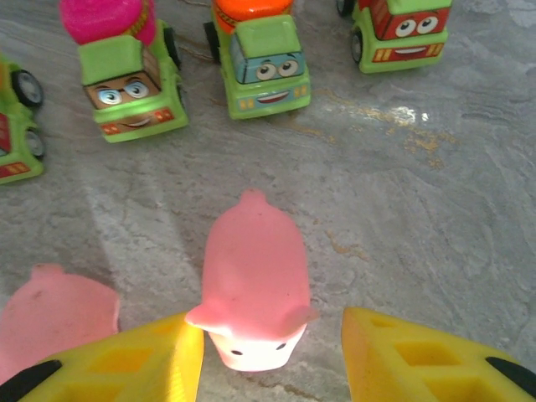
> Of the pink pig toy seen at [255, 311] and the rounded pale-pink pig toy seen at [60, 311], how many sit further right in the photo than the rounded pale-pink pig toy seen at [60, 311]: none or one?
One.
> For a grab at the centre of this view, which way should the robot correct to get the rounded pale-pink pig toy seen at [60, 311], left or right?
Left.
